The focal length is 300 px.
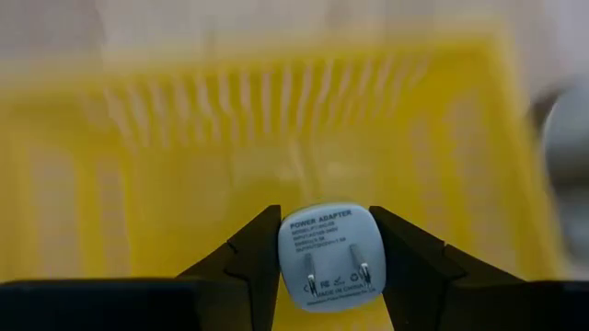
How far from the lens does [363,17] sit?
14.3 cm

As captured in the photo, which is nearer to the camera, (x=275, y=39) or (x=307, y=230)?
(x=307, y=230)

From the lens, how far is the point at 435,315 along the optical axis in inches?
2.45

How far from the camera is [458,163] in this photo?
0.135 metres

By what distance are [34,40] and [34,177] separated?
58mm

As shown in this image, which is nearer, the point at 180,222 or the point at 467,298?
the point at 467,298

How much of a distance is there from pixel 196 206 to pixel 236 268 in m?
0.072

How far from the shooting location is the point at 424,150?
0.443ft

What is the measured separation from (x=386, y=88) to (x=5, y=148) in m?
0.159

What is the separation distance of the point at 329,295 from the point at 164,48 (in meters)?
0.120

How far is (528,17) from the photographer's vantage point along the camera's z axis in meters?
0.153

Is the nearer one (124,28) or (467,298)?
(467,298)

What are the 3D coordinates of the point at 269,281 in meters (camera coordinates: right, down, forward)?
(-0.007, 0.030, 0.077)

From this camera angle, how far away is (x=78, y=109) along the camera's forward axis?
0.400ft

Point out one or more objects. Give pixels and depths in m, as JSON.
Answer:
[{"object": "small pale green-white power adapter", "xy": [330, 257], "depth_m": 0.078}]

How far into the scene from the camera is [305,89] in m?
0.134

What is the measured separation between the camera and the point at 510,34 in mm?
152

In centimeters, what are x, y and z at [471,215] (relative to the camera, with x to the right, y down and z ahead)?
(7.8, 2.2, 13.1)
